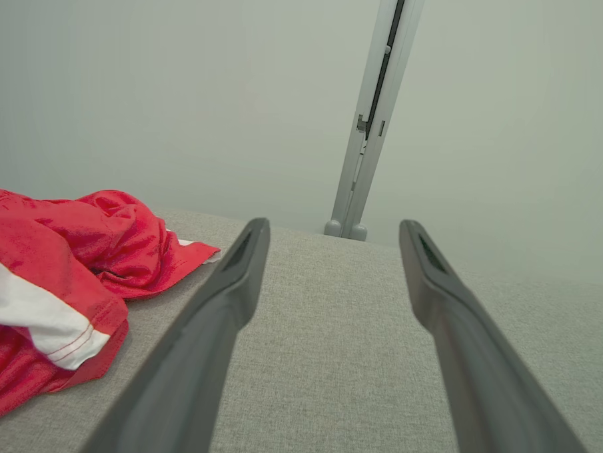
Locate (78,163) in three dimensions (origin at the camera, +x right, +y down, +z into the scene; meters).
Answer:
(-0.515, -0.146, 0.773)

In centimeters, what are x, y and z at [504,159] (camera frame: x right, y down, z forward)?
(48.3, -16.0, 73.4)

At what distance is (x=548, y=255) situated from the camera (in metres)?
0.852

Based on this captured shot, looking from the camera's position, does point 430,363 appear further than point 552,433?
Yes

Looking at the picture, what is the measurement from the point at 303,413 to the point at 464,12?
74.0cm

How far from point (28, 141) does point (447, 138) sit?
37.39 inches

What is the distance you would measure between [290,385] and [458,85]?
68.4 cm

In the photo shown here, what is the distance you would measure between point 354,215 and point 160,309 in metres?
0.588

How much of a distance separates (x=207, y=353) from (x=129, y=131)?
31.33 inches

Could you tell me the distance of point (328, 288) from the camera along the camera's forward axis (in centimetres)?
36.4

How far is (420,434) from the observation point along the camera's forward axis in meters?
0.236

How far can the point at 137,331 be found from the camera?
27.8 cm

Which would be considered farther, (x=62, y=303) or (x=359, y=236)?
(x=359, y=236)

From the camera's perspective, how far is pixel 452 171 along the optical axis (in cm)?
75.4

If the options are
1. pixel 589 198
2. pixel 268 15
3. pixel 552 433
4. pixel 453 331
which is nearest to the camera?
pixel 552 433

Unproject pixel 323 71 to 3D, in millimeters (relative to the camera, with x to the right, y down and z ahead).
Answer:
(46, -325, 665)

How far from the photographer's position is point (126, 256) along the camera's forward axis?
311 millimetres

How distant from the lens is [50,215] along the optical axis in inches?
10.13

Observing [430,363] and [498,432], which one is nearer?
[498,432]

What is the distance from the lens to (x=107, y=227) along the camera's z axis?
11.49 inches

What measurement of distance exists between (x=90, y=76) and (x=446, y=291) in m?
0.837

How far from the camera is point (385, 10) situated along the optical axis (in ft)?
2.003

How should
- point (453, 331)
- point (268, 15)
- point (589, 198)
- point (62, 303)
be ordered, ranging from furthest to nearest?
point (589, 198) > point (268, 15) > point (62, 303) > point (453, 331)
